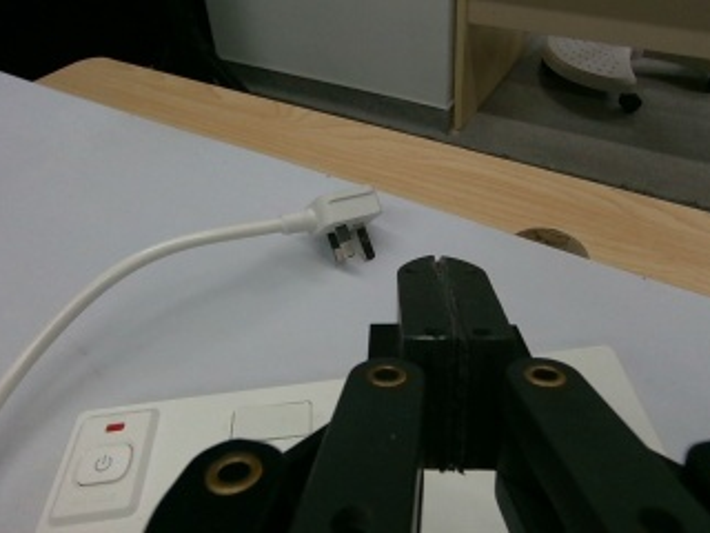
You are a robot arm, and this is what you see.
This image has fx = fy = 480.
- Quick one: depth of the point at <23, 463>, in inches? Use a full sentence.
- Seen from the camera, the point at <23, 463> lies at a depth of 8.2in.
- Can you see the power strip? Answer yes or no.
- yes
